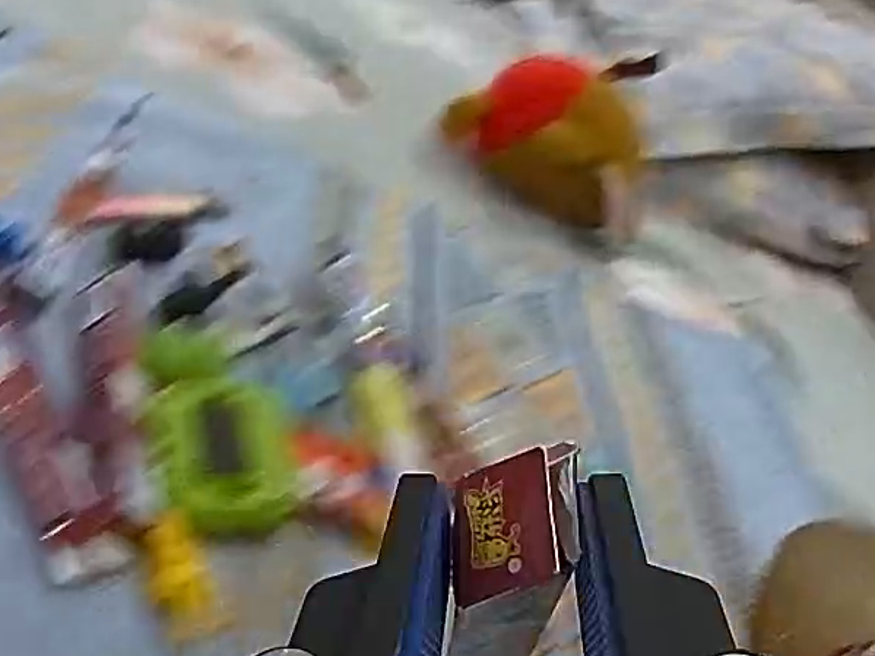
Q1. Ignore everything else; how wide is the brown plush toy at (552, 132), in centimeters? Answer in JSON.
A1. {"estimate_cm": 18.0}

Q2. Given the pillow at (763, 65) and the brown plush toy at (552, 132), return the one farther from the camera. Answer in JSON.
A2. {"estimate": "pillow"}

